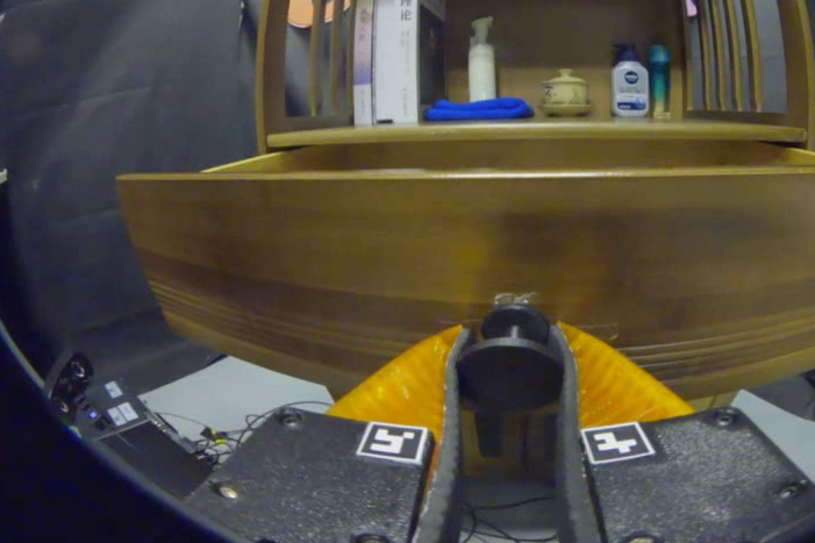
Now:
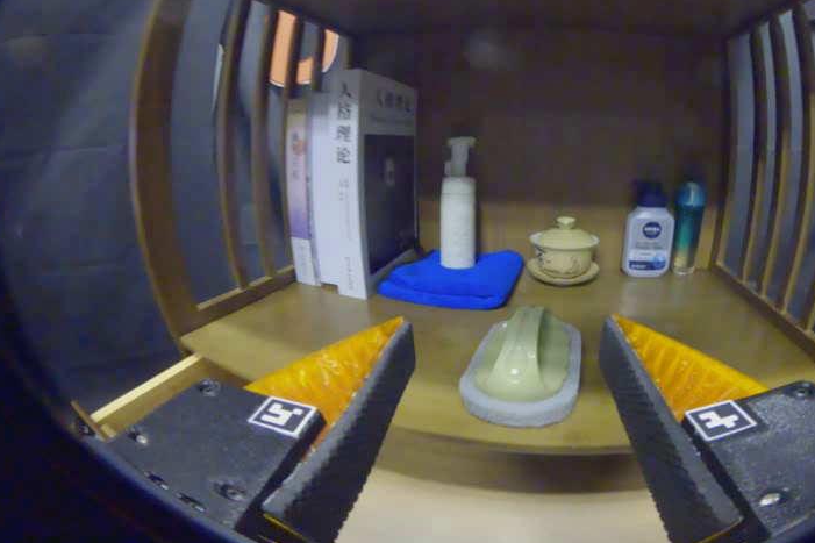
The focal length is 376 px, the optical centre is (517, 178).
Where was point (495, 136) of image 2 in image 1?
[506, 23]
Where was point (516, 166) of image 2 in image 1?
[523, 43]
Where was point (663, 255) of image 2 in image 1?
[643, 98]
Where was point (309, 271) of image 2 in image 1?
[367, 112]
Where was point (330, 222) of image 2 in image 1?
[391, 65]
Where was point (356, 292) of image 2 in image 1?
[409, 116]
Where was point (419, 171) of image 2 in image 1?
[447, 51]
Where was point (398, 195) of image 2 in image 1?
[436, 60]
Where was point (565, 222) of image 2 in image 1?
[565, 72]
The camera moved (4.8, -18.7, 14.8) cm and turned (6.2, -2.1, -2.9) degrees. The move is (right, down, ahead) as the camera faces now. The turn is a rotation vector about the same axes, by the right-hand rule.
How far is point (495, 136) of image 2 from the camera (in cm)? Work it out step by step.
Same point in image 1: (506, 23)
Lens distortion: too large to triangulate
Depth by eye ≈ 49.8 cm
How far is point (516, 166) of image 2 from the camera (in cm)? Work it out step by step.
Same point in image 1: (523, 43)
Lens distortion: too large to triangulate
Depth by eye ≈ 49.7 cm
